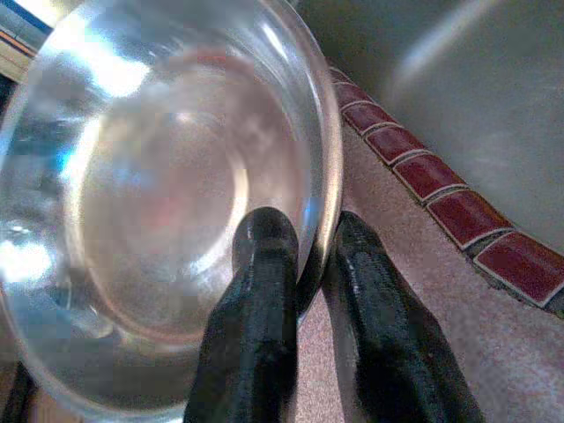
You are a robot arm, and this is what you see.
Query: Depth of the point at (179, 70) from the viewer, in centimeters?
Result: 16.2cm
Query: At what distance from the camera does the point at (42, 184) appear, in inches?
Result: 6.7in
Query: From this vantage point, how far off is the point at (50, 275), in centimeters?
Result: 16.0cm
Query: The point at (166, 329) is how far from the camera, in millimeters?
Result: 150mm
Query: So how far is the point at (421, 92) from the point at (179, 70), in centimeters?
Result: 22.7cm
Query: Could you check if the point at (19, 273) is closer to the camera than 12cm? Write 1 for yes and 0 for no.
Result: 0
